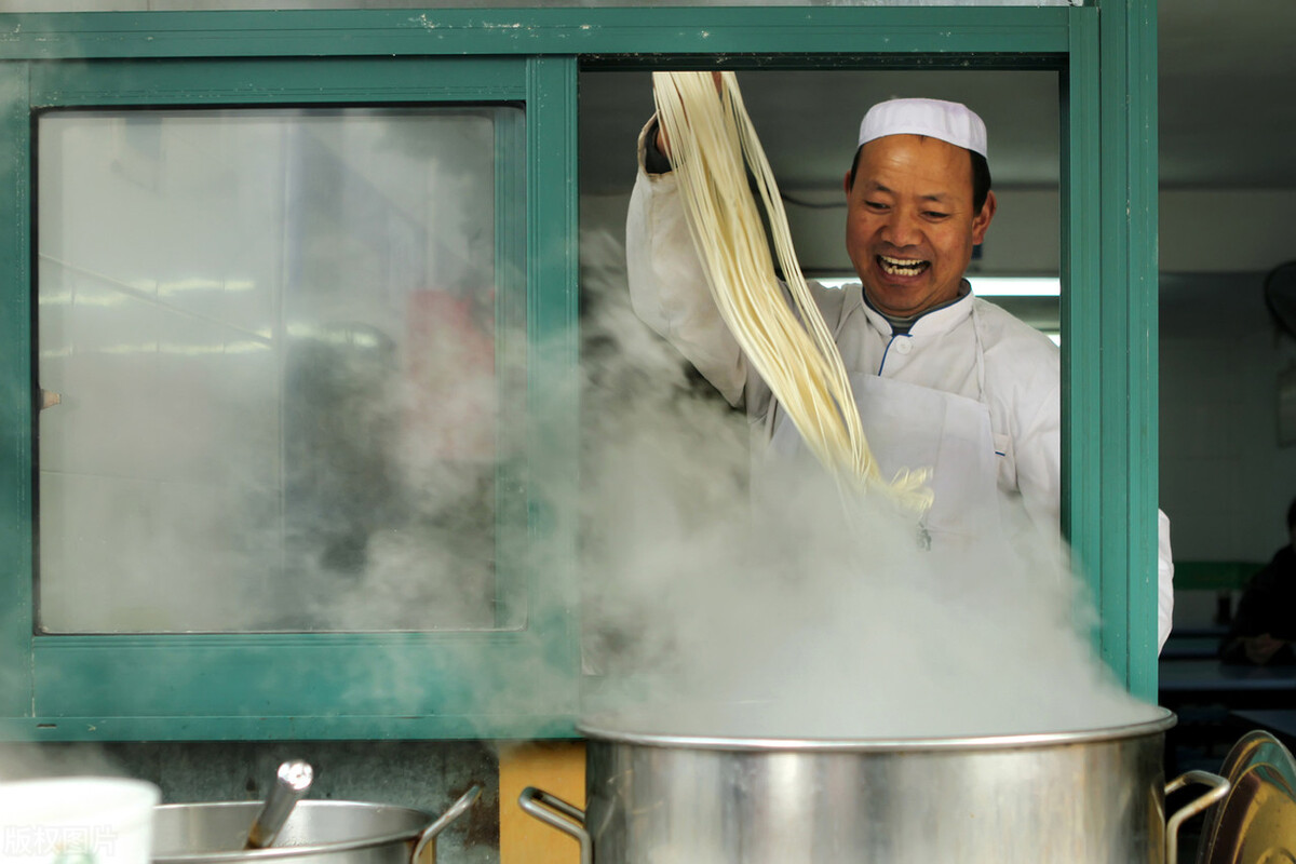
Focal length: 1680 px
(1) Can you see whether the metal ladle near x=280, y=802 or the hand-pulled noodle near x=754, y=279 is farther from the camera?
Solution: I think the hand-pulled noodle.
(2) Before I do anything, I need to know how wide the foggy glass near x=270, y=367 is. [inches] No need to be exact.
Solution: I'd put it at 27 in.
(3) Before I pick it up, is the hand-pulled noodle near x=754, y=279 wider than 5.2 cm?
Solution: Yes
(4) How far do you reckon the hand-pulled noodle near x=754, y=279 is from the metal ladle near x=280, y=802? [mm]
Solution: About 969 mm.
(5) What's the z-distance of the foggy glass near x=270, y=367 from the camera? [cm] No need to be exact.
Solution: 220 cm or so.
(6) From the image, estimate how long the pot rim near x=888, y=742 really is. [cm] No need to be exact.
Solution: around 60 cm
